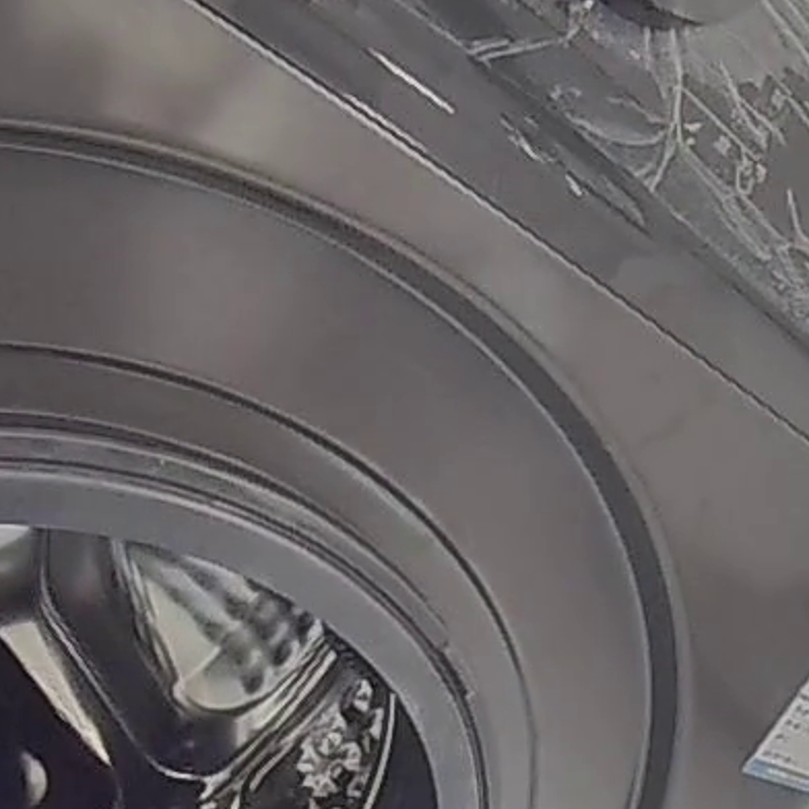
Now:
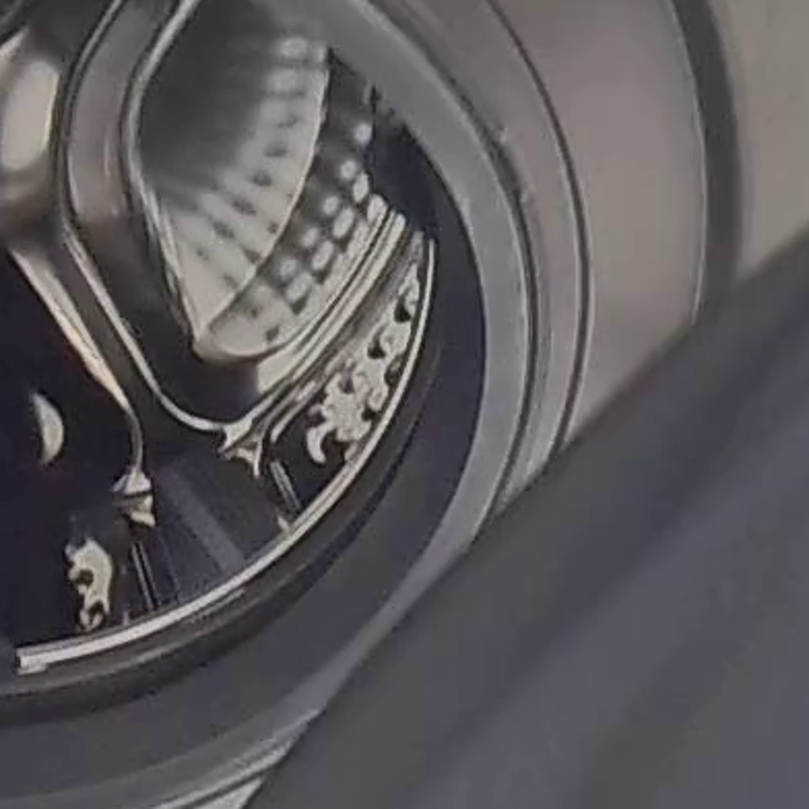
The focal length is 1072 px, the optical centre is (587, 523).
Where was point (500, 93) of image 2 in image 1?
[443, 611]
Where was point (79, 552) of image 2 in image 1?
out of view
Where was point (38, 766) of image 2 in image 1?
out of view
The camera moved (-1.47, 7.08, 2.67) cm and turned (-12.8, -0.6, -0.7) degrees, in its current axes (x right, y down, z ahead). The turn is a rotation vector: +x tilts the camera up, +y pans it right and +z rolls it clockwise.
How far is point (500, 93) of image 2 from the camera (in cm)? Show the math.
Same point in image 1: (443, 611)
Lens distortion: too large to triangulate
Depth by eye ≈ 27.6 cm
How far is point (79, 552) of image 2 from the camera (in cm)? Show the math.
Same point in image 1: out of view, so can't triangulate
Depth by eye ≈ 59.2 cm
